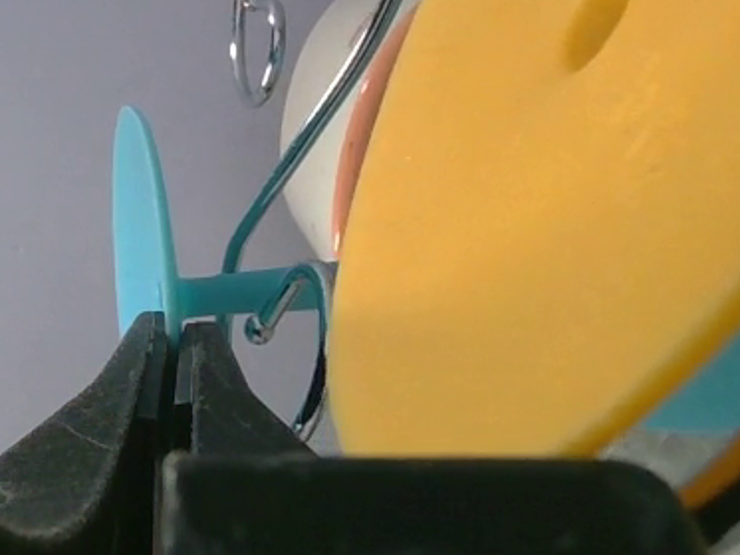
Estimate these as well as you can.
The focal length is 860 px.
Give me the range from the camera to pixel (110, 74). Around 596mm.
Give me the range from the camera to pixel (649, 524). Around 36mm.
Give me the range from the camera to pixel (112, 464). Around 79mm.
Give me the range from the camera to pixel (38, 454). Around 82mm.
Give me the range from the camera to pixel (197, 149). Around 624mm.
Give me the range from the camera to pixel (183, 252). Around 630mm.
